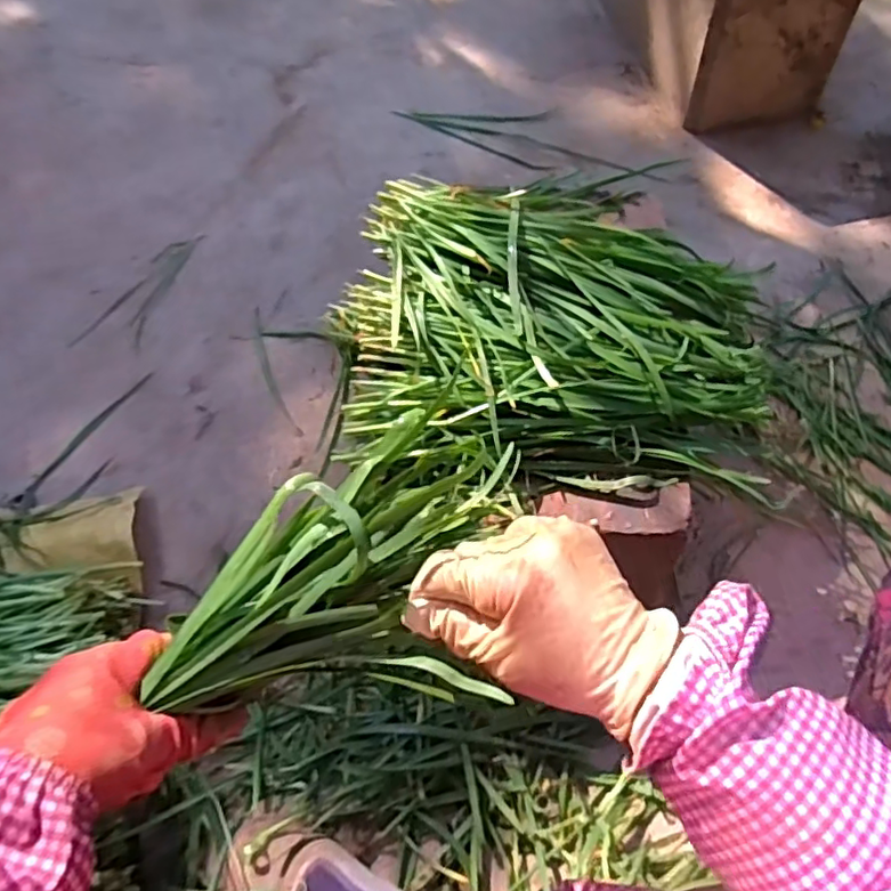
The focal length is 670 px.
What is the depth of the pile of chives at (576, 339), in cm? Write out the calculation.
Edge pixels: (329, 320), (757, 320)
True size: about 41.2 cm
Size in the image = 757 - 329 = 428 px
Depth = focal length * true size / size in the image = 670 * 41.2 / 428 = 64.5 cm
